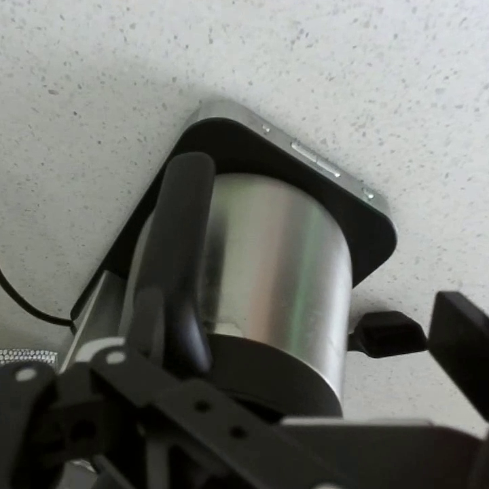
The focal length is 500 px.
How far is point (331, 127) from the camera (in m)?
0.343
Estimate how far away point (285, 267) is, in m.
0.278
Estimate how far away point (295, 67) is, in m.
0.323
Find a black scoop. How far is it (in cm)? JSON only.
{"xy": [384, 333], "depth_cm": 42.3}
